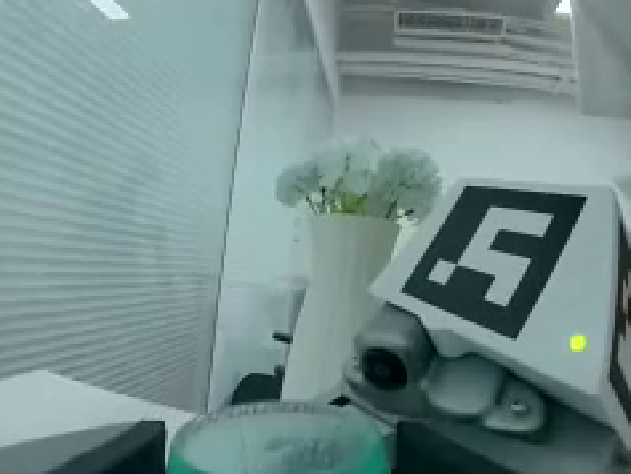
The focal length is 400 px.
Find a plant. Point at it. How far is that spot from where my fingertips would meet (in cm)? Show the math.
Where the fingertips would meet: at (312, 422), depth ≈ 11.0 cm
Plant: at (350, 177), depth ≈ 29.9 cm
Ahead = object depth - fingertip depth = 29.9 - 11.0 = 18.9 cm
Right of the fingertips ≈ 4.2 cm
Down from the fingertips ≈ -10.0 cm
Distance = √(ahead² + right² + down²) = √(18.9² + 4.2² + (-10.0)²) = 21.8 cm
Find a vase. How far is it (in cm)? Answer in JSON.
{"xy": [350, 246], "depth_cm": 30.0}
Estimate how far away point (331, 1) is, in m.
2.799
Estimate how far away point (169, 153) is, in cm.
93.3
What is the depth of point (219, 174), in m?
1.233
